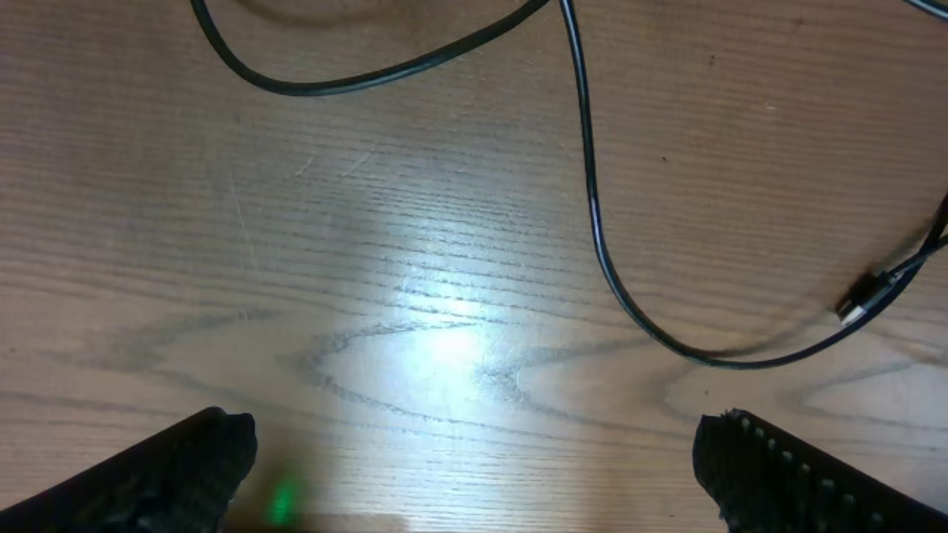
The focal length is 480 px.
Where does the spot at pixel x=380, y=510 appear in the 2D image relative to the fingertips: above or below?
Below
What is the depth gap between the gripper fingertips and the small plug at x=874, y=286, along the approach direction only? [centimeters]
Approximately 16.7 cm
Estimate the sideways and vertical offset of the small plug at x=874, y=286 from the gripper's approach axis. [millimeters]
Right: 225 mm, then down: 56 mm
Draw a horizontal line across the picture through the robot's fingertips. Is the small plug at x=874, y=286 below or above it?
Above
